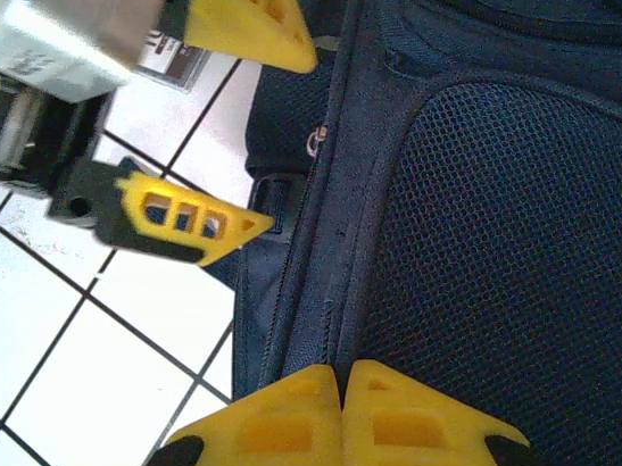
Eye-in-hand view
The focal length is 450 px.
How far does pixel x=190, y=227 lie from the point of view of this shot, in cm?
The camera sees pixel x=190, y=227 at a depth of 16.5 cm.

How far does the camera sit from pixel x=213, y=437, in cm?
Seen from the camera, pixel x=213, y=437 lies at a depth of 6.5 cm.

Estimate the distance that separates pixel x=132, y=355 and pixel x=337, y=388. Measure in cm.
Pixel x=337, y=388 lies at a distance from pixel x=132, y=355 of about 25.2 cm.

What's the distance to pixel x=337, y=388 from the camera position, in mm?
Pixel x=337, y=388 lies at roughly 79 mm from the camera.

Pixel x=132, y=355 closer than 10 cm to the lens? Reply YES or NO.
NO

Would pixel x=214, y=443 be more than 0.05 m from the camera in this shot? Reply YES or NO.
YES

